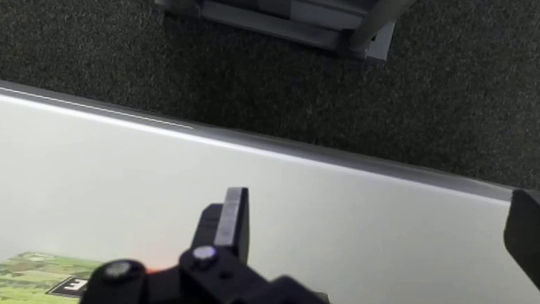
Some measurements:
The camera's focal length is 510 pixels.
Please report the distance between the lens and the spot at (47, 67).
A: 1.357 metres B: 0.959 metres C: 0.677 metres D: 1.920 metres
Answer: A: 1.357 metres
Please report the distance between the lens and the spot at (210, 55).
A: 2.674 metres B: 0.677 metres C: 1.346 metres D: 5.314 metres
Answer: C: 1.346 metres
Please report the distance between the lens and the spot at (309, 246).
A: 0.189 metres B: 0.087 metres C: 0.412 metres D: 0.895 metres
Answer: C: 0.412 metres
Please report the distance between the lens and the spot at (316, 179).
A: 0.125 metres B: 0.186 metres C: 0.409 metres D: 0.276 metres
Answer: C: 0.409 metres
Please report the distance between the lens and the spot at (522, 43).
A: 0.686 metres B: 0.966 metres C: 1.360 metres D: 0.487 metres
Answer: C: 1.360 metres
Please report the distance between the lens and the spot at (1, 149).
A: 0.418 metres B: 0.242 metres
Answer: A: 0.418 metres
